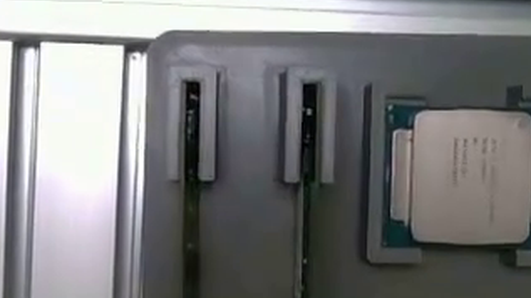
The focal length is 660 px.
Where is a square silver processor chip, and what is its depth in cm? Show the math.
Pixel: (471, 158)
Edge pixels: (471, 109), (471, 245)
Size in the image = 245 - 109 = 136 px
Real size ~ 4.2 cm
Distance = focal length * real size / size in the image = 660 * 4.2 / 136 = 20.4 cm
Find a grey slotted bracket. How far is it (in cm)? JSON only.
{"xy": [295, 76], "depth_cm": 19.6}
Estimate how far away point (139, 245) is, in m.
0.231
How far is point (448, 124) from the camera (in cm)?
20.3
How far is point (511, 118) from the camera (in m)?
0.202
